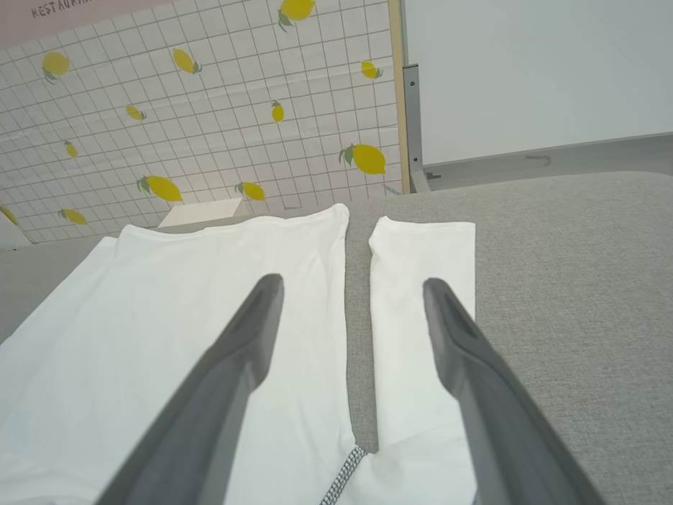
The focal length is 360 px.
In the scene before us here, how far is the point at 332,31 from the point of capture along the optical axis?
76.0 cm

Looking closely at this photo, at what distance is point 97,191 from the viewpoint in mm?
1056

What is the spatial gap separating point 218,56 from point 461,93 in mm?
636

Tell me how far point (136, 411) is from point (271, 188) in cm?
80.4

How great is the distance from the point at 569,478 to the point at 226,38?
0.933 m

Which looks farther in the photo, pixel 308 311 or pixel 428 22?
pixel 428 22

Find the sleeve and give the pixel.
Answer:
[419,298]

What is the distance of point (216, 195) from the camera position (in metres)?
1.036

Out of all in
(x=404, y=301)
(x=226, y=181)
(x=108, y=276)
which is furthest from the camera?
(x=226, y=181)

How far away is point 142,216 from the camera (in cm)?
110.0

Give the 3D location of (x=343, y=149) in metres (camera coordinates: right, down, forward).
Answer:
(0.019, -0.265, 0.922)

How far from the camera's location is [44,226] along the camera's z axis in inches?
45.69

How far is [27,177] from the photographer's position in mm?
1039

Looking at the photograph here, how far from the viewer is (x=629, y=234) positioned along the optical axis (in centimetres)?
32.2

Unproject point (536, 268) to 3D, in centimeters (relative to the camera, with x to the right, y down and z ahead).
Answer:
(17.4, 1.4, 30.5)

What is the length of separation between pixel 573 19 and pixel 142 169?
1188mm

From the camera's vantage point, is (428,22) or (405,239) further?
(428,22)

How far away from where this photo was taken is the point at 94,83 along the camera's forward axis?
0.858m
